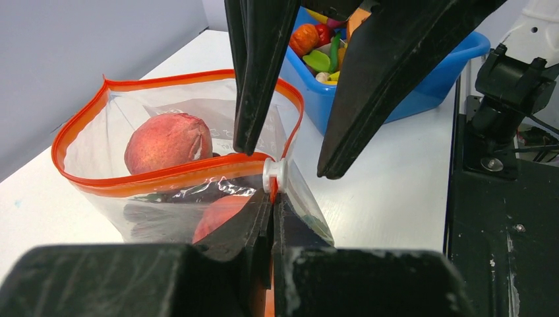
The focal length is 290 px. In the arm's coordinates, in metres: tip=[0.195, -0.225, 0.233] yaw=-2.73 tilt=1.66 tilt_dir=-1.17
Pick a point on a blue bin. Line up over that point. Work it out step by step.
Blue bin: at (424, 99)
Spot straight below the gripper: (274, 193)
Offset right in the image ≈ 0.232 m
Offset up in the image ≈ 0.333 m
Image right, in the arm's axes = (cos(yaw), sin(yaw)) = (cos(-2.73), sin(-2.73)) = (-0.916, -0.400)
Image up, in the arm's axes = (-sin(yaw), cos(yaw)) = (0.400, -0.916)
Move = offset right × image right + offset up × image up = 0.232 × (-0.916, -0.400) + 0.333 × (0.400, -0.916) = (-0.079, -0.398) m
New position = tip + move = (0.195, -0.225) + (-0.079, -0.398) = (0.116, -0.623) m
Distance to move = √((-0.079)² + (-0.398)²) = 0.406 m
Already lined up (within 0.02 m)? 0.406 ≥ 0.02, so no
